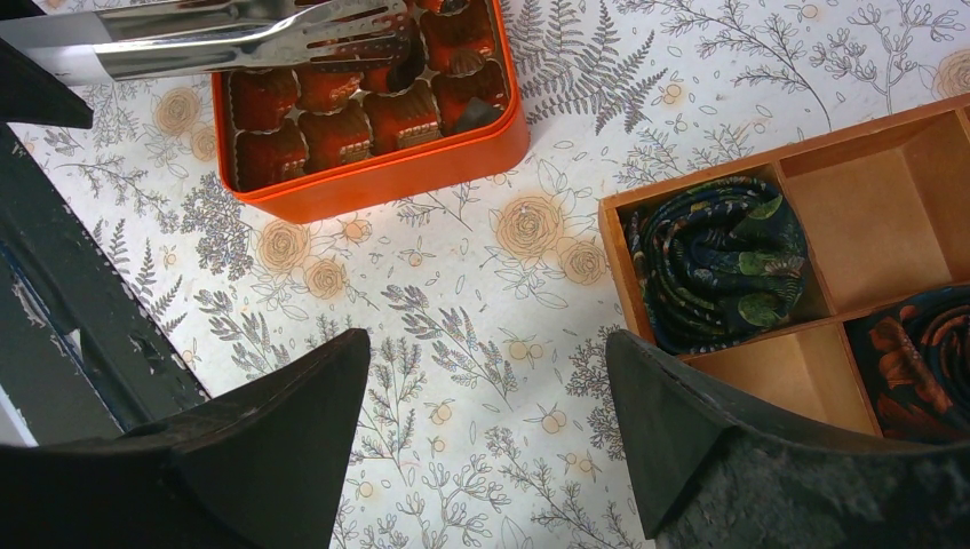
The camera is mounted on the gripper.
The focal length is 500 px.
Q1. Looking at the image, is the wooden compartment box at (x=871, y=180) situated on the gripper's left or right?
A) left B) right
A1. B

Q2. Find the distance between the wooden compartment box and the camera.
A) 280 millimeters B) 161 millimeters
A2. A

